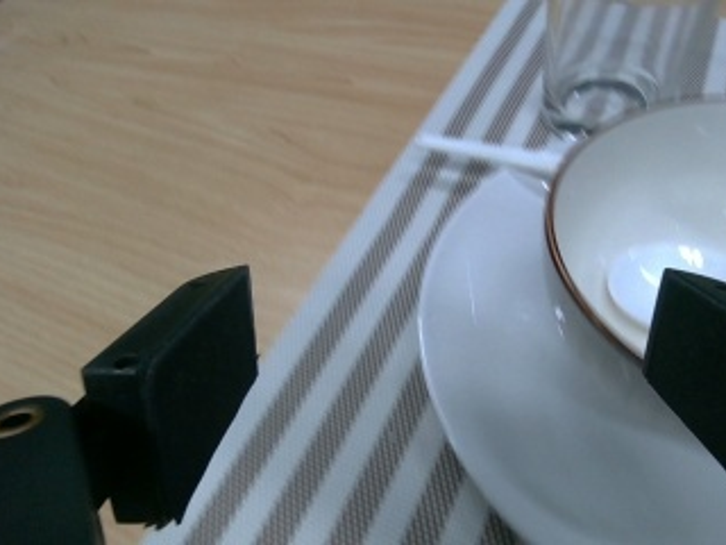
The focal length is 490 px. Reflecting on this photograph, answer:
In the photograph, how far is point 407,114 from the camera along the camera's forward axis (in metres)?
0.292

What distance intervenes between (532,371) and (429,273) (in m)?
0.055

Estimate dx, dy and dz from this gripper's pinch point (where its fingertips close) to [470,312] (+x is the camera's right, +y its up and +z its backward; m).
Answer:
(0.025, -0.009, -0.080)

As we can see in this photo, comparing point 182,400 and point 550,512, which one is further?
point 550,512

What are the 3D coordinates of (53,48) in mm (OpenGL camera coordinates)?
(-255, 185, -426)

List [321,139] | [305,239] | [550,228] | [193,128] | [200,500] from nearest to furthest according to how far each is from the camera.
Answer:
[550,228] < [200,500] < [305,239] < [321,139] < [193,128]

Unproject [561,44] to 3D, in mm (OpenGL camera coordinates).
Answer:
(119, 137, -286)

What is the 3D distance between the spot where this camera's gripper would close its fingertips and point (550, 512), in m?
0.083

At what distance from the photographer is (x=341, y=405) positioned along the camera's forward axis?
7.58 inches

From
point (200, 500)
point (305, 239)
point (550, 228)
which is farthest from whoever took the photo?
point (305, 239)

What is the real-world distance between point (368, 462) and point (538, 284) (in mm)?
97

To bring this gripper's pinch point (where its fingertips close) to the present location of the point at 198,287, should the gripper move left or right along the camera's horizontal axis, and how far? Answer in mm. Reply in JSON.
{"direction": "left", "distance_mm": 46}

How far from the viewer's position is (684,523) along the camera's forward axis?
0.472 ft

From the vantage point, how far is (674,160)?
0.541ft

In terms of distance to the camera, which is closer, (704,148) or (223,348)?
(223,348)

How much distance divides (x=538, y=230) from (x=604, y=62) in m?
0.135

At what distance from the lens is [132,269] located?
257mm

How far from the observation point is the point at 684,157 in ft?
0.538

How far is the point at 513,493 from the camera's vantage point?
0.147m

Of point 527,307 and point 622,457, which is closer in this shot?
point 622,457

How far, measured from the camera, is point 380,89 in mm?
311

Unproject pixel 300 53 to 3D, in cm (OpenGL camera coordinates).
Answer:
(-4.4, 15.6, -35.5)

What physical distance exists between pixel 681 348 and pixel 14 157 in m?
0.390

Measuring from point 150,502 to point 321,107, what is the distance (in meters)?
0.276

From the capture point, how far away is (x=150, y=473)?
69 millimetres

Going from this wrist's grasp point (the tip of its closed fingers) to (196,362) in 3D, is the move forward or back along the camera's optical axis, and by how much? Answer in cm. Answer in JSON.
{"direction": "back", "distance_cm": 3.4}
